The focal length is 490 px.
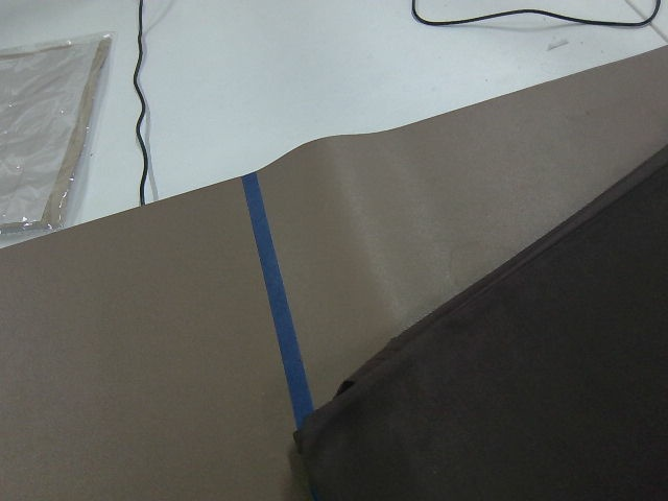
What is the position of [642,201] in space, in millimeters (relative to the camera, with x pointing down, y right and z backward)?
(-28, 170, -268)

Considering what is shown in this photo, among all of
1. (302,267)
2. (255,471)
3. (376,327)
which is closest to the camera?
(255,471)

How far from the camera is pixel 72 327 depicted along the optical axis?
28.2cm

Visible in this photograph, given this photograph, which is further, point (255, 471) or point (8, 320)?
point (8, 320)

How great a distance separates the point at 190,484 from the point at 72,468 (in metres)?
0.064

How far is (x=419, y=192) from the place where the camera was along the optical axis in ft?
0.961

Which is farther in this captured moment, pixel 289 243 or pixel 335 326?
pixel 289 243

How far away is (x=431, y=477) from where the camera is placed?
21.6 cm

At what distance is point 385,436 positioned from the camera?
22.5 cm

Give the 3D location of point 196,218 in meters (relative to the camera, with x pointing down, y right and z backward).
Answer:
(-0.022, -0.087, -0.308)

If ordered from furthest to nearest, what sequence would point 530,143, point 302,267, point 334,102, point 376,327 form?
point 334,102, point 530,143, point 302,267, point 376,327

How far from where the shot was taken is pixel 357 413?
0.759 ft

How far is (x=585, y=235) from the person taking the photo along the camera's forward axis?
0.263 metres

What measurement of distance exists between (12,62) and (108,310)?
1.577 feet

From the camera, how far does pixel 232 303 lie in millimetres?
274

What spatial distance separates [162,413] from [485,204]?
0.211 m

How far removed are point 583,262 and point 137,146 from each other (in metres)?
0.426

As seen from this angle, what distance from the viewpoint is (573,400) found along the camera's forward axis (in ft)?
0.732

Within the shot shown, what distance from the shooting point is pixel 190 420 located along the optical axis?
0.803 feet

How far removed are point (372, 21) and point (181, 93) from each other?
0.743 ft

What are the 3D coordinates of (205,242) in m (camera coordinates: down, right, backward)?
(-0.007, -0.079, -0.297)

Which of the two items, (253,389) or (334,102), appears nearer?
(253,389)

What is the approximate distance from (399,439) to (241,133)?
0.354 m
